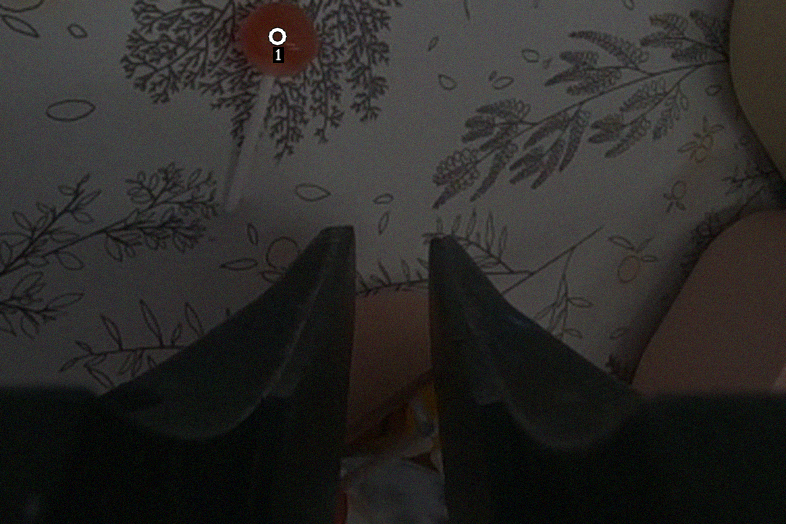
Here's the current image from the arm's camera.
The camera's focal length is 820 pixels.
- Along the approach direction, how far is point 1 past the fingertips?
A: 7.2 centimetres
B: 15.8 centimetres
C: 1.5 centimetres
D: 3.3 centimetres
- D
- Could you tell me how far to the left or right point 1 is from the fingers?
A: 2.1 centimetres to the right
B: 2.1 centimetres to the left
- B
